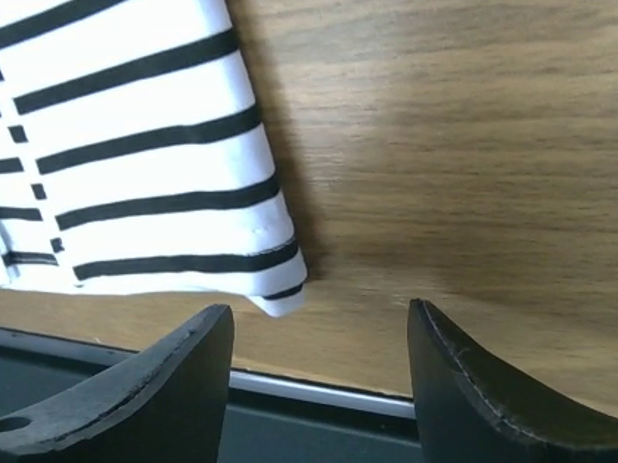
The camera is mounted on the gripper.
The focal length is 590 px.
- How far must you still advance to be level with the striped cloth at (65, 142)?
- Around 55 mm
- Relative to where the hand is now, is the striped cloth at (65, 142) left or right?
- Left
